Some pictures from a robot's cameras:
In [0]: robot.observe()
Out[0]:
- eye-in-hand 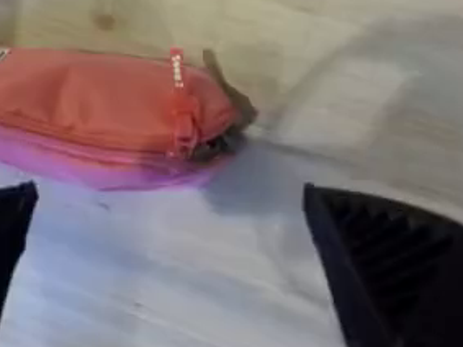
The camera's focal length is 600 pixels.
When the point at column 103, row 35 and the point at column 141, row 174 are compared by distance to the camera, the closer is the point at column 141, row 174.
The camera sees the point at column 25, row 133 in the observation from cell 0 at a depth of 0.332 meters.
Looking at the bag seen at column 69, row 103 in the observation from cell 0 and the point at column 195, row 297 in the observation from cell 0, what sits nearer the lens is the bag seen at column 69, row 103 in the observation from cell 0.
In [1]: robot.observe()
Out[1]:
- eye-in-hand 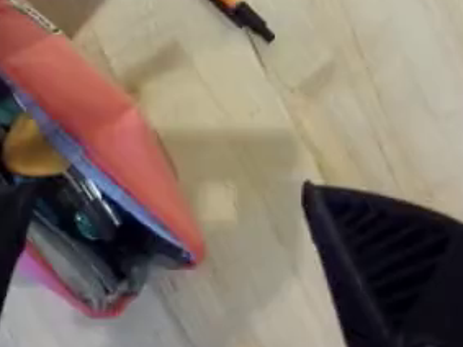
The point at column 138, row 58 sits 0.382 meters from the camera.
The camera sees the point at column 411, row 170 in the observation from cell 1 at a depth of 0.436 meters.
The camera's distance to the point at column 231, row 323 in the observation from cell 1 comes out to 0.416 meters.
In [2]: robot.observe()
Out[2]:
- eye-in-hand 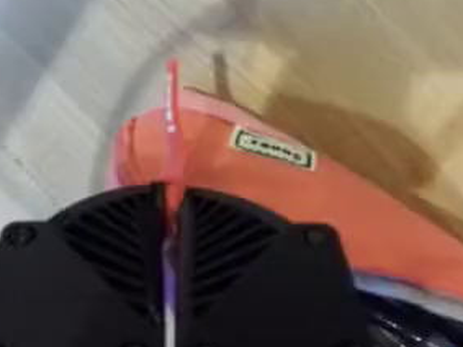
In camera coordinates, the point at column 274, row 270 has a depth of 0.149 meters.
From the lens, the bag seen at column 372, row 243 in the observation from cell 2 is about 0.221 meters away.
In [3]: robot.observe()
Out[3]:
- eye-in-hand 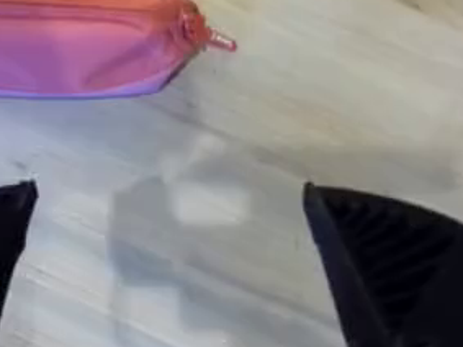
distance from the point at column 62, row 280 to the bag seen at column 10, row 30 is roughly 0.183 meters
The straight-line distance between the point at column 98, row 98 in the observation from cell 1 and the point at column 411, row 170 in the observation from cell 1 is 0.231 meters.
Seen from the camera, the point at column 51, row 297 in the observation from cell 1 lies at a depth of 0.386 meters.
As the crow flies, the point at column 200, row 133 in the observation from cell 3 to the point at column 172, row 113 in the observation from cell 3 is 0.024 meters.
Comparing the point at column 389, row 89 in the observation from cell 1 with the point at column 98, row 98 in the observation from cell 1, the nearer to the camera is the point at column 98, row 98 in the observation from cell 1.
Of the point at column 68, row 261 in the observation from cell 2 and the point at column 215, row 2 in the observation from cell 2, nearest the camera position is the point at column 68, row 261 in the observation from cell 2.
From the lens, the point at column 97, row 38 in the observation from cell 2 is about 0.293 meters away.
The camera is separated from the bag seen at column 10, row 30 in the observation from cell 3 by 0.328 meters.
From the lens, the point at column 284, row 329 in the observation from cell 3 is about 0.431 meters away.
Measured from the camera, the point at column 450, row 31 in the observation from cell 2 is 0.280 meters away.
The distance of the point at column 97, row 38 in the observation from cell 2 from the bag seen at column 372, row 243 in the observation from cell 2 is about 0.165 meters.
